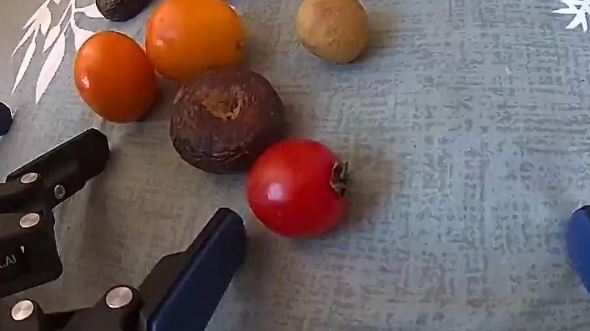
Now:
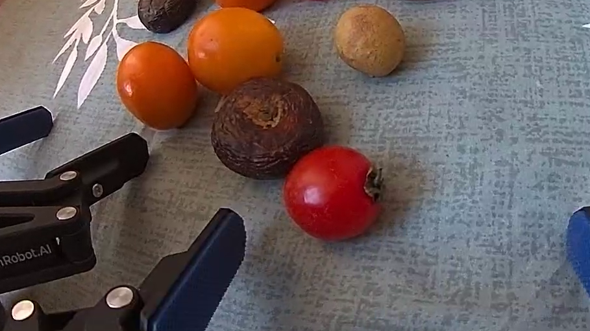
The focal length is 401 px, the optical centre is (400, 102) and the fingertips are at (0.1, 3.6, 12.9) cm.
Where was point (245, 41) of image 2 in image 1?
[204, 29]
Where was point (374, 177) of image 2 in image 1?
[340, 171]
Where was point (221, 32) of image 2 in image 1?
[179, 20]
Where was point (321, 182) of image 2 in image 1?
[285, 177]
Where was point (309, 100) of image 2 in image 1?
[270, 89]
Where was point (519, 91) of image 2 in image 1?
[488, 78]
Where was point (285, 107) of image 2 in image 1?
[245, 98]
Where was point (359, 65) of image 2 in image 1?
[321, 52]
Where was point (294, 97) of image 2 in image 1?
[254, 87]
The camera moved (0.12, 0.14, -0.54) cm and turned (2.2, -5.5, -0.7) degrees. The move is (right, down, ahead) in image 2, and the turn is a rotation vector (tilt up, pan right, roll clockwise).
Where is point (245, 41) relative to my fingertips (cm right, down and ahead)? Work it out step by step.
In image 1: (204, 29)
Lens distortion: too large to triangulate
Estimated depth ~ 14.5 cm
Right of the camera ~ -6.0 cm
Down from the camera ~ -2.3 cm
Offset = (right, down, depth) - fingertips = (-6.0, -2.3, 14.5) - (0.1, 3.6, 12.9) = (-6.1, -5.9, 1.6) cm
Between the fingers? no
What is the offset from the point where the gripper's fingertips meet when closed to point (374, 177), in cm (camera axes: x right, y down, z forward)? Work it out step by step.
In image 1: (340, 171)
Lens distortion: small
With the camera's turn undone = (340, 171) rotated by (-2.2, 5.5, 0.7) degrees = (378, 186)
Disparity in y = 186 - 177 = 9 px, too small to triangulate
Estimated depth ~ 11.1 cm
Right of the camera = (x - centre x) * depth / focal length = (374 - 400) * 11.1 / 401 = -0.7 cm
Down from the camera = (y - centre y) * depth / focal length = (177 - 102) * 11.1 / 401 = 2.1 cm
Offset = (right, down, depth) - fingertips = (-0.7, 2.1, 11.1) - (0.1, 3.6, 12.9) = (-0.8, -1.5, -1.8) cm
Between the fingers? no
